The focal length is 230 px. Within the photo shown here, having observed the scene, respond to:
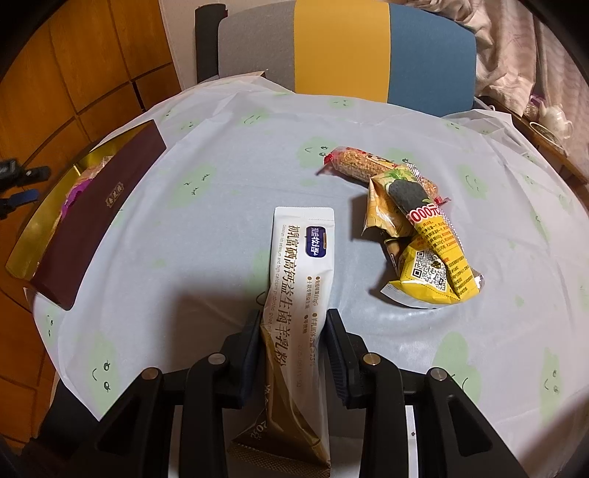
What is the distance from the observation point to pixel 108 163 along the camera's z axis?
17.3cm

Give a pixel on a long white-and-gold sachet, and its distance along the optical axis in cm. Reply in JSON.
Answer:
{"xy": [300, 265], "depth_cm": 13.6}

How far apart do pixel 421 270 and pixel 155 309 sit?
17.0cm

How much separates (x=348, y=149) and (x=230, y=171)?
0.118 meters

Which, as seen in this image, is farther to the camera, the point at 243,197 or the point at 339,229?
the point at 243,197

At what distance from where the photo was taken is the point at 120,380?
104 mm

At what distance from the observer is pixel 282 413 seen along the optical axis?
75 mm

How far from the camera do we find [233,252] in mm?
155

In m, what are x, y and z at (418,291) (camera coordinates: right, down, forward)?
(0.068, 0.018, 0.108)

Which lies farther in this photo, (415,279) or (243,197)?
(243,197)

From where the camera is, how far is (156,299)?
0.138 meters

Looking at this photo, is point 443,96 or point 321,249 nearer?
point 321,249

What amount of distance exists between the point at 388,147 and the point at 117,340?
1.075 ft

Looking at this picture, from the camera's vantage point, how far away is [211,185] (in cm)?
20.2

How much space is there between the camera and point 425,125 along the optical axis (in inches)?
10.88

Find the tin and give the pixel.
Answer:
[33,228]

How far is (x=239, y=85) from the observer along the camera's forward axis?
456 mm

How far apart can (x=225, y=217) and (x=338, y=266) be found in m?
0.097

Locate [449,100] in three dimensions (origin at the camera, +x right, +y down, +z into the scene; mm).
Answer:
(618, -615, 565)

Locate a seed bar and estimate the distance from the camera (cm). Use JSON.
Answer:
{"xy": [368, 166], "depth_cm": 17.3}
